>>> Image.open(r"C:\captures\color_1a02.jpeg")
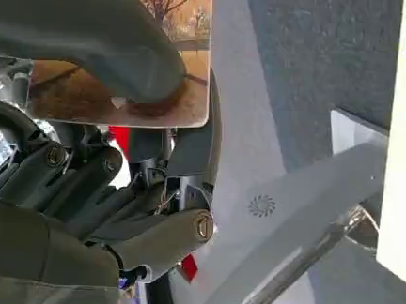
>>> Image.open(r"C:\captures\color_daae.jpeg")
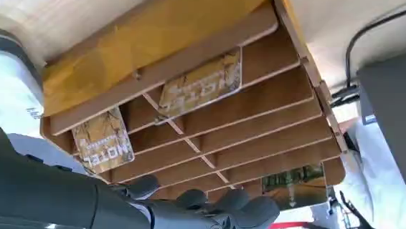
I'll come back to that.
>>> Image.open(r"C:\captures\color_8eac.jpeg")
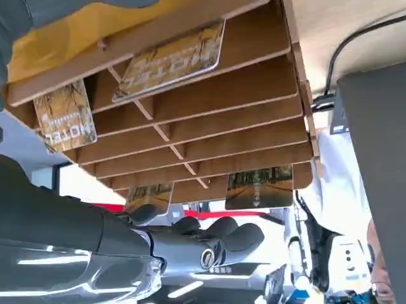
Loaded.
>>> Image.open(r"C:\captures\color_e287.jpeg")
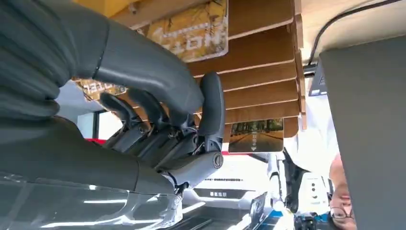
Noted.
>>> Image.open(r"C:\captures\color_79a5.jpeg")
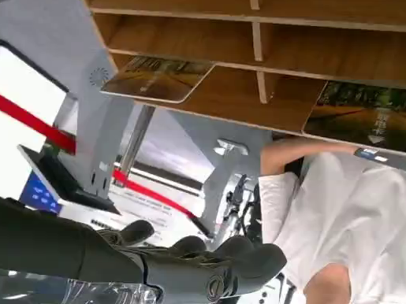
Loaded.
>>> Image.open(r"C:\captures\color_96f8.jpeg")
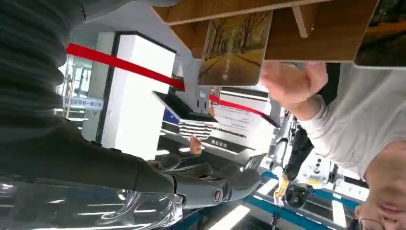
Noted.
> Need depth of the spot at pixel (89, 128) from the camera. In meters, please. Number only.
3.57
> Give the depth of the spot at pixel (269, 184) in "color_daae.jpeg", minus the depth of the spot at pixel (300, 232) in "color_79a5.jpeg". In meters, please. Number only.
-0.72
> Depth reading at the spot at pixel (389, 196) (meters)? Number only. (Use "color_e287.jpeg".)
0.21
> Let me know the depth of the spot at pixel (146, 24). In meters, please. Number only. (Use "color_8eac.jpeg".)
0.15
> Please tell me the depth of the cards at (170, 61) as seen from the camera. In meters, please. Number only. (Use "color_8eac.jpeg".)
0.13
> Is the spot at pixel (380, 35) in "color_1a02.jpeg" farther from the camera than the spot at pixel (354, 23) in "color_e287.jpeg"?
Yes.
